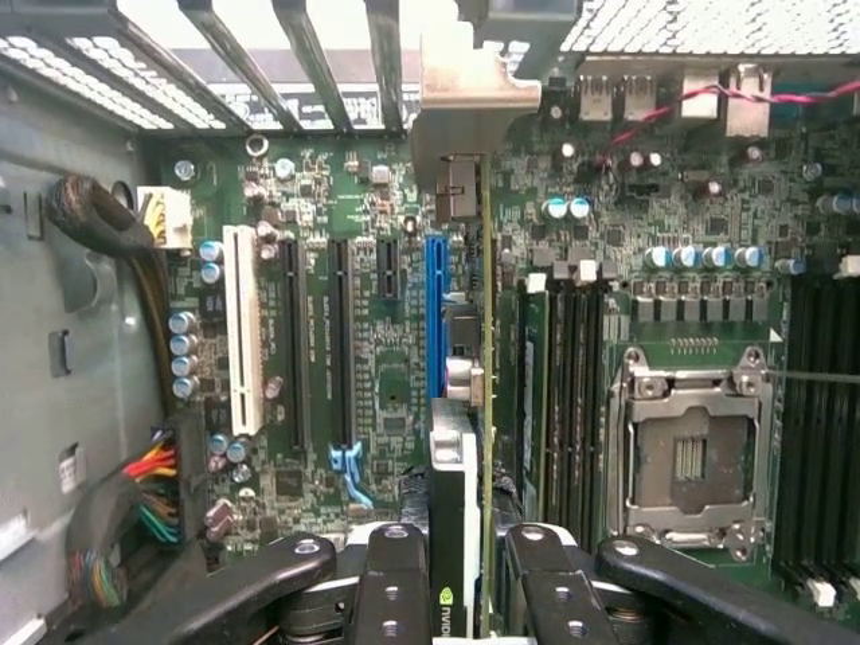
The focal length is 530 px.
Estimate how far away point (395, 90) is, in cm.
17.1
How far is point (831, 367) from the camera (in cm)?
23.8
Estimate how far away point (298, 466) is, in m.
0.236
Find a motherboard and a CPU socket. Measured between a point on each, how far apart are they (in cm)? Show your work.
Motherboard: pixel (655, 258), depth ≈ 22.2 cm
CPU socket: pixel (688, 430), depth ≈ 23.9 cm
Difference in the image plane ≈ 7.9 cm
Depth difference = 23.9 − 22.2 = 1.7 cm
Total distance = √(difference in the image plane² + depth difference²) = √(7.9² + 1.7²) = 8.1 cm
